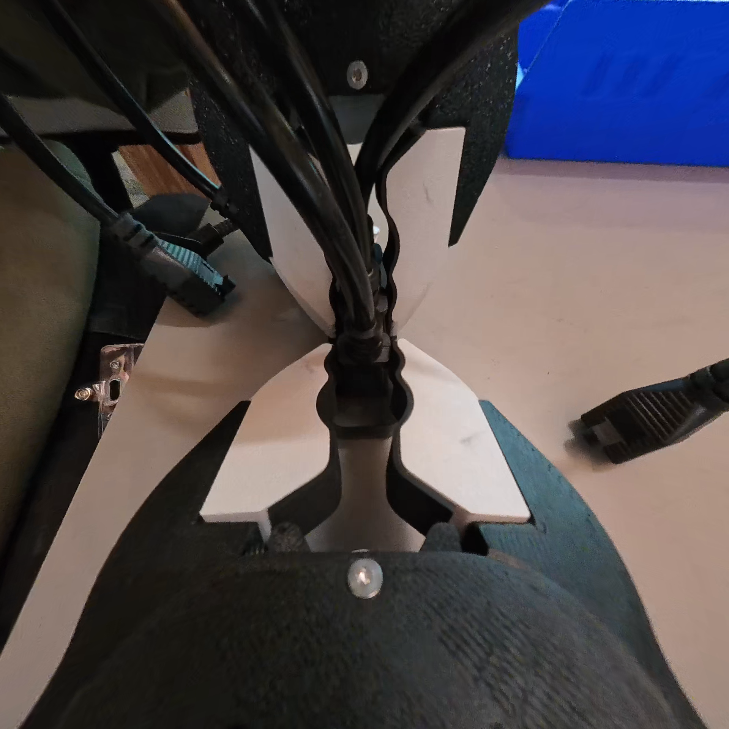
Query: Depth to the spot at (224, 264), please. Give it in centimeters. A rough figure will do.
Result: around 23 centimeters
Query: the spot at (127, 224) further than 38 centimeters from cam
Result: no
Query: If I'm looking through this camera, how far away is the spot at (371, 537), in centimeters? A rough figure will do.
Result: around 15 centimeters
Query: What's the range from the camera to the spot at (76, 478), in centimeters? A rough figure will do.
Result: around 19 centimeters
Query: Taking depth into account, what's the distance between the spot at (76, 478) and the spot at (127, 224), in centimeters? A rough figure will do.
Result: around 16 centimeters
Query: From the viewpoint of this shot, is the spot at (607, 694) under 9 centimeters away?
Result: yes
